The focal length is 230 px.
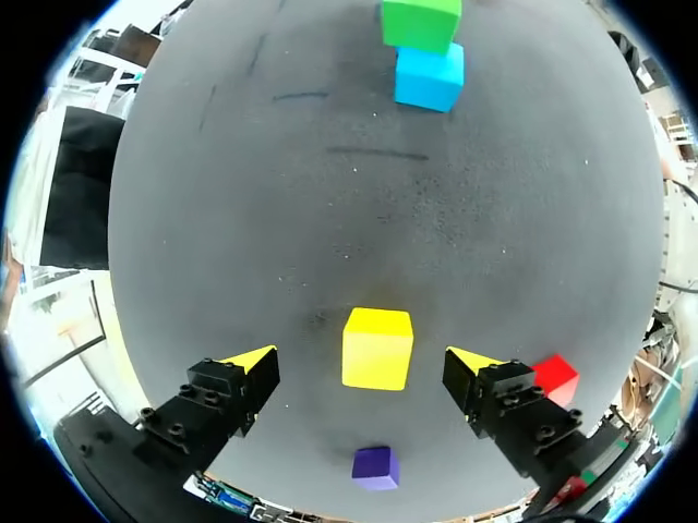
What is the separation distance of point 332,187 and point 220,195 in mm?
73

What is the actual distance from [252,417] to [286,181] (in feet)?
0.38

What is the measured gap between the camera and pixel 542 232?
0.10m

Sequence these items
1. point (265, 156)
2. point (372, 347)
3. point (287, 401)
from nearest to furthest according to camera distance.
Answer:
point (372, 347)
point (265, 156)
point (287, 401)

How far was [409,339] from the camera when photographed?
0.09m

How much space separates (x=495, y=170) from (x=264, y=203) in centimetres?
12.9

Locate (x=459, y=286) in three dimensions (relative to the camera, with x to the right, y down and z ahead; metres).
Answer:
(0.053, 0.011, 0.114)

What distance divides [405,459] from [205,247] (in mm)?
230

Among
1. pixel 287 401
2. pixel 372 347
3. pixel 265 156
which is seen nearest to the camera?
pixel 372 347

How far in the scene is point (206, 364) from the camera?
0.225 feet

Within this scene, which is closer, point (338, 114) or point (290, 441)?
point (338, 114)

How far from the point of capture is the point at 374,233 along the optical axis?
0.12m

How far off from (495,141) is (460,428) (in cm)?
19.9

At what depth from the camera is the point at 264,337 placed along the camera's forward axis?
5.24 inches

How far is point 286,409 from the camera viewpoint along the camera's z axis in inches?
5.66

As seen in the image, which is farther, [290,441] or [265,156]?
[290,441]

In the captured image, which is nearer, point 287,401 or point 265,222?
point 265,222

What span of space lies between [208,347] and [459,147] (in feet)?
0.70

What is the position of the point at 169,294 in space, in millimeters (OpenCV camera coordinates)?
(-156, 23, 139)

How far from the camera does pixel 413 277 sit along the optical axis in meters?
0.12

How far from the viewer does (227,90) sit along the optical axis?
106 millimetres

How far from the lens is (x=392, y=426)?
137mm

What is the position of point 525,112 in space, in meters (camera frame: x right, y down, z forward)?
(0.102, -0.095, 0.090)
